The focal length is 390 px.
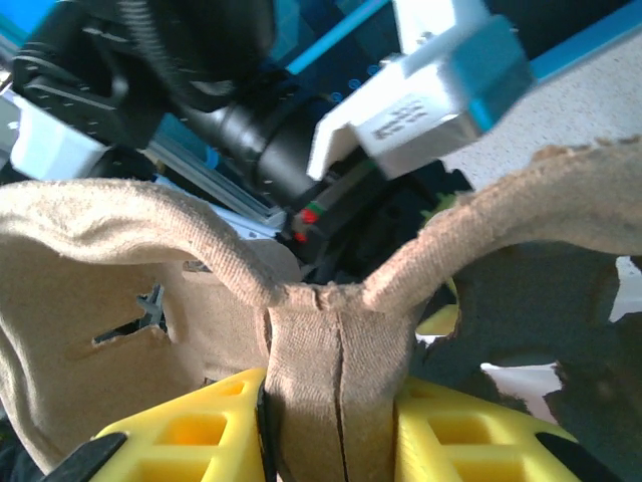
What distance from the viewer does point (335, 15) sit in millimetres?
538

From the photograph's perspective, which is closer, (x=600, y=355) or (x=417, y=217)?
(x=600, y=355)

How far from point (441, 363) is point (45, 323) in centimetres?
11.2

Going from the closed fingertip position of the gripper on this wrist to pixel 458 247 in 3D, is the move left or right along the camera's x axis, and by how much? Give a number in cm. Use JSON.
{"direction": "right", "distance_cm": 2.0}

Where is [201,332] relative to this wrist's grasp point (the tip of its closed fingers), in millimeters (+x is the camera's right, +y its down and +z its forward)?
(-39, -8, 28)

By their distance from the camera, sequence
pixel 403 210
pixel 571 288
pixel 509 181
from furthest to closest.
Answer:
pixel 403 210
pixel 571 288
pixel 509 181

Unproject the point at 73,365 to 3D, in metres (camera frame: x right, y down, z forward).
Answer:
(-0.077, 0.037, 0.120)

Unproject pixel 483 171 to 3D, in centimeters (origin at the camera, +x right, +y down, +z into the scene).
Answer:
(22.1, -10.2, 53.9)

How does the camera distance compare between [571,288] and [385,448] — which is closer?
[385,448]

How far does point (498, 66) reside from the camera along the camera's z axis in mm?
105

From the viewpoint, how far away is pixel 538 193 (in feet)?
0.204

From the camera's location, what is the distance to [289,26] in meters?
0.549

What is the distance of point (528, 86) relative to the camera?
0.113 metres

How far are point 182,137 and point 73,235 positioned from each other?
59.6 centimetres

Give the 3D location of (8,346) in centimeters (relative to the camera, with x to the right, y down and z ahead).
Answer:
(-8.7, 2.8, 10.7)

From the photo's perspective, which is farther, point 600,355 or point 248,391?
point 600,355

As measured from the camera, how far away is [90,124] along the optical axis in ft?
0.672

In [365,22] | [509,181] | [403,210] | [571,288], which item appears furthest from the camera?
[365,22]

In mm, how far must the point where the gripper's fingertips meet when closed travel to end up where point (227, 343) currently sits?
39

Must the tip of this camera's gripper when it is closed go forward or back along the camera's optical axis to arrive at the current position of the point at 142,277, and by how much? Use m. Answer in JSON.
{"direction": "forward", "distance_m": 0.027}

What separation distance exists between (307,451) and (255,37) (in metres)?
0.144

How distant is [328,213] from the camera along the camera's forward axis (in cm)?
14.4

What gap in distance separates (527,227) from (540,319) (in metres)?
0.047

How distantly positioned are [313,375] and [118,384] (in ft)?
0.288

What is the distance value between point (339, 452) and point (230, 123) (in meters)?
0.152

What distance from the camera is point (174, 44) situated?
143mm

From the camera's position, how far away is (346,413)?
70 millimetres
